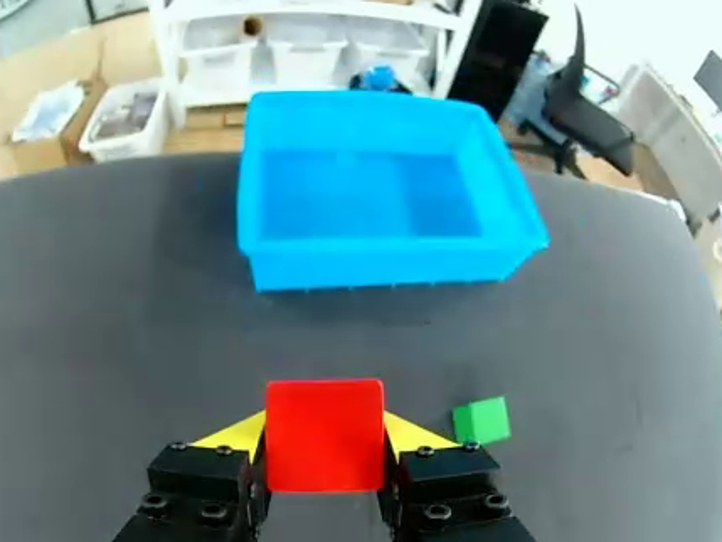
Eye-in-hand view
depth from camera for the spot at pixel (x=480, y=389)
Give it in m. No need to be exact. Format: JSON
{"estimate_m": 0.26}
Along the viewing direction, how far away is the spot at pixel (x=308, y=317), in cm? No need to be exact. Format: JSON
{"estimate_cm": 26}
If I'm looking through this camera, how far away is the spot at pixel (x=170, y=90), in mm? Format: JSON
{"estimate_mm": 1149}
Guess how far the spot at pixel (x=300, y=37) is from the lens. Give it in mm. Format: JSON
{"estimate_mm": 1139}
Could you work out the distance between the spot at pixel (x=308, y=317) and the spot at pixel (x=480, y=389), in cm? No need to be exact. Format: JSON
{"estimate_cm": 15}
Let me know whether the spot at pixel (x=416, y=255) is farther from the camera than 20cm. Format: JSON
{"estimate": true}
